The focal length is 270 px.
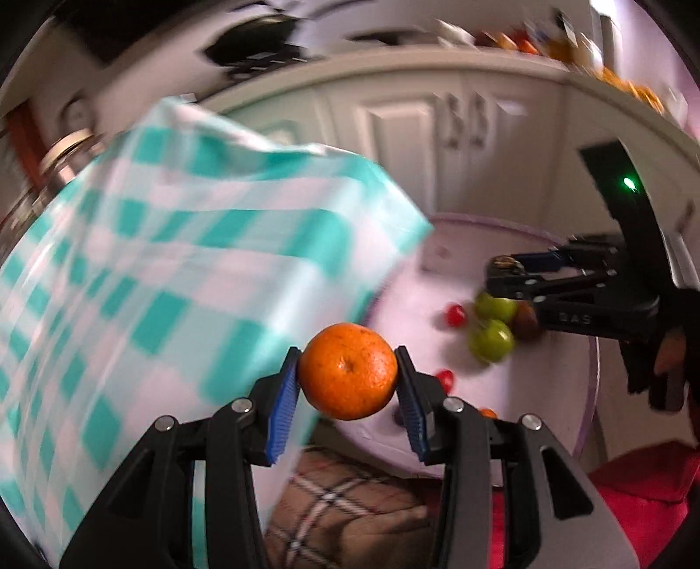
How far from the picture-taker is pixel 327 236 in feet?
0.677

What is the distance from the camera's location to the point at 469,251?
395 millimetres

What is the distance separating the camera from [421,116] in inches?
18.41

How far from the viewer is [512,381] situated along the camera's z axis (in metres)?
0.306

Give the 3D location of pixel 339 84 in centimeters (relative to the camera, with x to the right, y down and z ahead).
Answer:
(-2.0, -38.6, 40.6)

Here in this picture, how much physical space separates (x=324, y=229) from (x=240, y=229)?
0.084 metres

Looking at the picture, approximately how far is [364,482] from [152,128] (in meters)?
0.519

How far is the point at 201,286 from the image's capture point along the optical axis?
0.190 meters

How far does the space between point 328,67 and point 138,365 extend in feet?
1.700

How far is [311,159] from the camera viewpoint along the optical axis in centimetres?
29.9

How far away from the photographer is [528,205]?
643 mm

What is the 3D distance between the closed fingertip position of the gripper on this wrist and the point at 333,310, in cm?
7.6

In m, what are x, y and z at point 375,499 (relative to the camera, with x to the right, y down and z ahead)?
(0.022, 0.192, 0.188)

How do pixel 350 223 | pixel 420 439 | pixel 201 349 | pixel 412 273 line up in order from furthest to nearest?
pixel 412 273, pixel 350 223, pixel 201 349, pixel 420 439

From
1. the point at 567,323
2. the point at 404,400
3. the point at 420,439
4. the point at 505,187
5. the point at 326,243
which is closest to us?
the point at 420,439

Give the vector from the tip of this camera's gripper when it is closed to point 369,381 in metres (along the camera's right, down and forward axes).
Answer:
(0.007, -0.001, -0.036)

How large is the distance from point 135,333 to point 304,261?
0.160 metres

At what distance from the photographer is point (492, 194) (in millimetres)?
621

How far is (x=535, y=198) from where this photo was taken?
62.1 centimetres

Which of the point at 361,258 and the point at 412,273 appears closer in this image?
the point at 361,258

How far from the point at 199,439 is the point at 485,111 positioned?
671mm

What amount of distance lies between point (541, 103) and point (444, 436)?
2.366 ft

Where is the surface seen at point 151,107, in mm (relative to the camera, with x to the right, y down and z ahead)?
(-301, -273, 254)

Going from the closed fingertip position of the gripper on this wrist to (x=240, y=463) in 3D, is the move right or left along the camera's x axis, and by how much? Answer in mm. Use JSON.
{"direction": "left", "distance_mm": 26}

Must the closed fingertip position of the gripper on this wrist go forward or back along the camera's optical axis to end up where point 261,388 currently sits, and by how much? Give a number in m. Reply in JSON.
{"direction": "back", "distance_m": 0.046}

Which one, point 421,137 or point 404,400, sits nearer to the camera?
point 404,400
